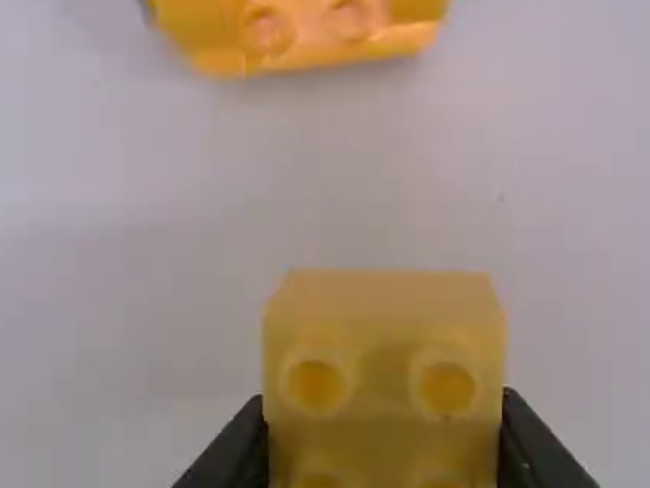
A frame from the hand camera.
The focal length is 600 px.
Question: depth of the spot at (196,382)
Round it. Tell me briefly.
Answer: Estimated at 16 centimetres.

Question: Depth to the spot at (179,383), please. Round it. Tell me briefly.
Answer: Looks like 16 centimetres.

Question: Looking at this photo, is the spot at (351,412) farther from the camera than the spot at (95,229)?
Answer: no

